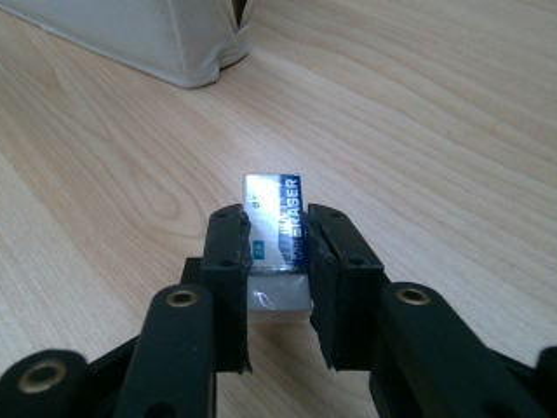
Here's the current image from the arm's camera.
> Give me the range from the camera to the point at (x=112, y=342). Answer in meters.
~0.114 m
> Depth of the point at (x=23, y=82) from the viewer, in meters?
~0.182 m
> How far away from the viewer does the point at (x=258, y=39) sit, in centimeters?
~20.1 cm
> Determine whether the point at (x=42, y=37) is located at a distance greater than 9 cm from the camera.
Yes
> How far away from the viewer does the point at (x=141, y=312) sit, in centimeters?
~12.0 cm
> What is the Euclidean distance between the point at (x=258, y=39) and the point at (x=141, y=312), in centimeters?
~15.2 cm
